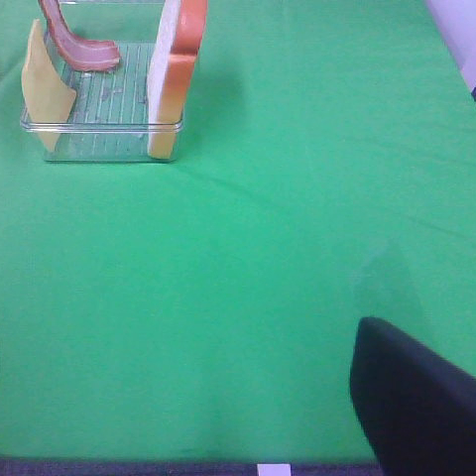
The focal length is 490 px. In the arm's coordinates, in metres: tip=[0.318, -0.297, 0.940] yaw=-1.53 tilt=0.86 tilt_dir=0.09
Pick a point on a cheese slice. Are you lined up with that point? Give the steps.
Cheese slice: at (50, 99)
Where the gripper would land if it went straight down: (192, 434)
Gap right in the picture ≈ -0.117 m
Gap up in the picture ≈ 0.271 m
Picture right, in the arm's axes = (cos(yaw), sin(yaw)) = (cos(-1.53), sin(-1.53)) = (0.041, -0.999)
Picture up, in the arm's axes = (-sin(yaw), cos(yaw)) = (0.999, 0.041)
Move = gap right × picture right + gap up × picture up = -0.117 × (0.041, -0.999) + 0.271 × (0.999, 0.041) = (0.266, 0.128) m
Target = tip + move = (0.318, -0.297) + (0.266, 0.128) = (0.584, -0.169) m
Length of the move = √(0.266² + 0.128²) = 0.295 m
Lined up (within 0.02 m)? 0.295 ≥ 0.02, so no
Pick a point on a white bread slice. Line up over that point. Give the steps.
White bread slice: at (181, 27)
Where the gripper would land if it went straight down: (192, 434)
Gap right in the picture ≈ 0.001 m
Gap up in the picture ≈ 0.250 m
Picture right, in the arm's axes = (cos(yaw), sin(yaw)) = (cos(-1.53), sin(-1.53)) = (0.041, -0.999)
Picture up, in the arm's axes = (-sin(yaw), cos(yaw)) = (0.999, 0.041)
Move = gap right × picture right + gap up × picture up = 0.001 × (0.041, -0.999) + 0.250 × (0.999, 0.041) = (0.250, 0.009) m
Target = tip + move = (0.318, -0.297) + (0.250, 0.009) = (0.568, -0.288) m
Length of the move = √(0.250² + 0.009²) = 0.250 m
Lined up to begin with (within 0.02 m)? 0.250 ≥ 0.02, so no
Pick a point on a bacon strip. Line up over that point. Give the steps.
Bacon strip: at (86, 55)
Where the gripper would land if it went straight down: (192, 434)
Gap right in the picture ≈ -0.098 m
Gap up in the picture ≈ 0.360 m
Picture right, in the arm's axes = (cos(yaw), sin(yaw)) = (cos(-1.53), sin(-1.53)) = (0.041, -0.999)
Picture up, in the arm's axes = (-sin(yaw), cos(yaw)) = (0.999, 0.041)
Move = gap right × picture right + gap up × picture up = -0.098 × (0.041, -0.999) + 0.360 × (0.999, 0.041) = (0.356, 0.113) m
Target = tip + move = (0.318, -0.297) + (0.356, 0.113) = (0.674, -0.184) m
Length of the move = √(0.356² + 0.113²) = 0.374 m
Lined up to begin with (within 0.02 m)? 0.374 ≥ 0.02, so no
